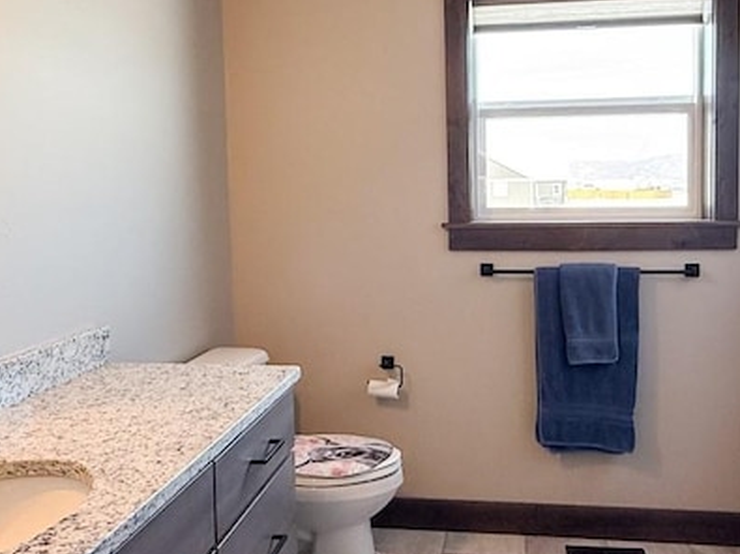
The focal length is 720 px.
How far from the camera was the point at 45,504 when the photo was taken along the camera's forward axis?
1247 millimetres

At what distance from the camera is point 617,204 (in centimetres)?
256

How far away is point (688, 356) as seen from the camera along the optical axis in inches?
99.4

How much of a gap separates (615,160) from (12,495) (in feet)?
6.97

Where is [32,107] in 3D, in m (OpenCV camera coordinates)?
(-0.78, -0.40, 1.69)

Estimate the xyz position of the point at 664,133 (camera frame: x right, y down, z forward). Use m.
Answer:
(1.07, -0.52, 2.52)

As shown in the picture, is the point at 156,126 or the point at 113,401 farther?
the point at 156,126

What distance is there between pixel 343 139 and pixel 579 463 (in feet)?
4.85

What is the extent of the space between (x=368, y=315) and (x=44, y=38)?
1461mm

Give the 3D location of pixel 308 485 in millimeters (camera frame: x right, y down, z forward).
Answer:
(-175, 602, 2153)

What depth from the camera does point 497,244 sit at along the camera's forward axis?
259 cm

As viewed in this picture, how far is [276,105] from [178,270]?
74 centimetres

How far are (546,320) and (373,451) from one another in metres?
0.76

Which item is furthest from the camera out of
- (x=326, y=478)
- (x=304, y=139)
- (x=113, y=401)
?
(x=304, y=139)

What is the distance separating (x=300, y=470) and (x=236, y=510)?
0.72 metres

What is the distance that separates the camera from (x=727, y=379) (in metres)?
2.51

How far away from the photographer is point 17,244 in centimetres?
167

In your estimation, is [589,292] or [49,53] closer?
[49,53]

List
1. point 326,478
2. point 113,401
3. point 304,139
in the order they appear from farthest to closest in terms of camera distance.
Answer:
point 304,139
point 326,478
point 113,401

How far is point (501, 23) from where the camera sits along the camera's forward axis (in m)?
2.56

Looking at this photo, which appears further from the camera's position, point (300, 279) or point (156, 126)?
point (300, 279)

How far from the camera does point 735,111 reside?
2.35 meters

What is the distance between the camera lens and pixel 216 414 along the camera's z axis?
1.47 metres
